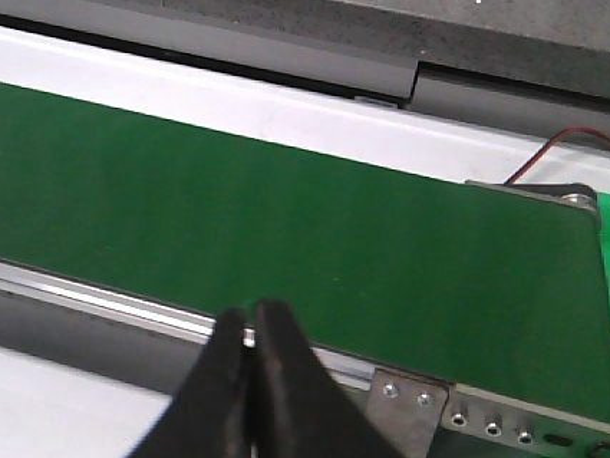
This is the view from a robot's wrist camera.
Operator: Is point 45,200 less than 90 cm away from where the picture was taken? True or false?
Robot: true
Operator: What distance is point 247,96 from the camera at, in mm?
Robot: Point 247,96 sits about 614 mm away.
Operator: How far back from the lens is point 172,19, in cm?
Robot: The depth is 61.7 cm.
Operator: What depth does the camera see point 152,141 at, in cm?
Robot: 43.4 cm, roughly.
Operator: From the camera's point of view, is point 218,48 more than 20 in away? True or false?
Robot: true
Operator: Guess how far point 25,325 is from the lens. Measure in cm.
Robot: Point 25,325 sits about 40.5 cm away.
